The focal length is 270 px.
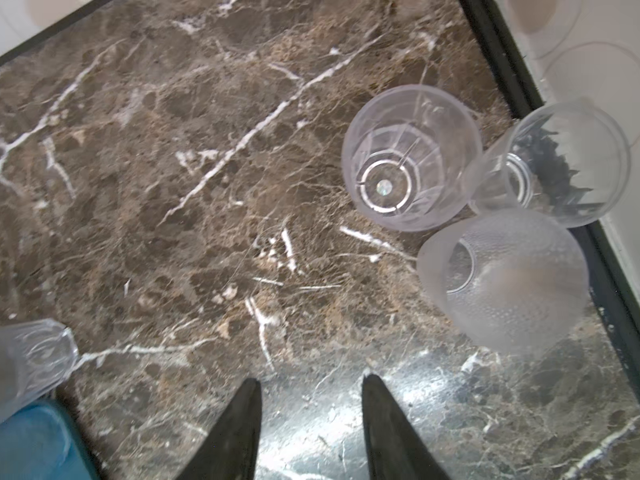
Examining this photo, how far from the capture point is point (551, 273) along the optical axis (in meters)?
0.158

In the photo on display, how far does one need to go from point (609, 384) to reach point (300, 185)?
0.320m

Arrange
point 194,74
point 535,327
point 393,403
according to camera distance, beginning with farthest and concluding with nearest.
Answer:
point 194,74 > point 535,327 > point 393,403

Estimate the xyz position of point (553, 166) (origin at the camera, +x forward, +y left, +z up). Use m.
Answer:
(0.218, -0.184, 0.055)

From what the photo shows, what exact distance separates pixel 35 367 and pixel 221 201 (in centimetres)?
21.7

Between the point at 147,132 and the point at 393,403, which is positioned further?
the point at 147,132

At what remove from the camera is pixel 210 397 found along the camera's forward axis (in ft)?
0.872

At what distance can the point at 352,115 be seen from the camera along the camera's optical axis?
0.844 ft

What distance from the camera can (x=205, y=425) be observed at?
0.266m

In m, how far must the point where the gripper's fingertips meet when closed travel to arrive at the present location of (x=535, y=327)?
0.140

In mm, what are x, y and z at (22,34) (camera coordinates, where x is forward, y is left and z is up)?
(291, 335, 216)

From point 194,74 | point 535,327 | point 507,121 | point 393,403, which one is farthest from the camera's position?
point 194,74

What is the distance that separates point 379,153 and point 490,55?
14.3 cm

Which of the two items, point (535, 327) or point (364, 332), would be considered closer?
point (535, 327)

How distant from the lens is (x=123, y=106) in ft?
0.894

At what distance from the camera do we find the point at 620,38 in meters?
0.219

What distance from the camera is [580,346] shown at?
0.801ft

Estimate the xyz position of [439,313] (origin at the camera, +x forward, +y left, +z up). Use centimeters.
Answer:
(25.2, -10.9, -6.3)

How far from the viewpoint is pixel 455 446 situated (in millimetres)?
251

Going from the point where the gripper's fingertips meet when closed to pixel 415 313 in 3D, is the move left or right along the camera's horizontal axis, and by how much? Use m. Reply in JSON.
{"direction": "right", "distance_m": 0.092}

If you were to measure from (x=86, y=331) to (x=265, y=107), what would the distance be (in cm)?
28.6

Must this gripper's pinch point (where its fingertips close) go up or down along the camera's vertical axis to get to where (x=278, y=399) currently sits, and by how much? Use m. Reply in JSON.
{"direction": "down", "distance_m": 0.095}

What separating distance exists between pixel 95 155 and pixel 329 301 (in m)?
0.282

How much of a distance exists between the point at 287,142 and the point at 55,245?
26.7cm

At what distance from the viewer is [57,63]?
0.911 feet

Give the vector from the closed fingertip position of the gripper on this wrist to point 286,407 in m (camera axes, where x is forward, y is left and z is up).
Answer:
(0.166, 0.029, -0.102)

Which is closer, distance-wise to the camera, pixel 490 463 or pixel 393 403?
pixel 393 403
